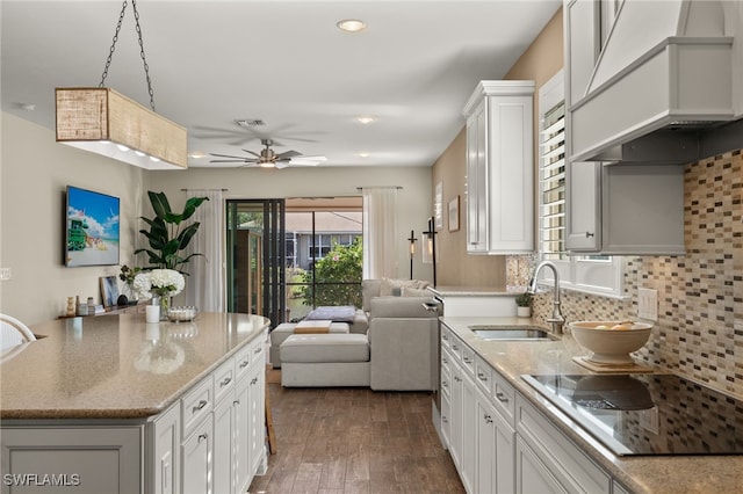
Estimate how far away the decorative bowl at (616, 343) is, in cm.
202.0
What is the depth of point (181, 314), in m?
3.40
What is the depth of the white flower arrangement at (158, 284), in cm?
341.0
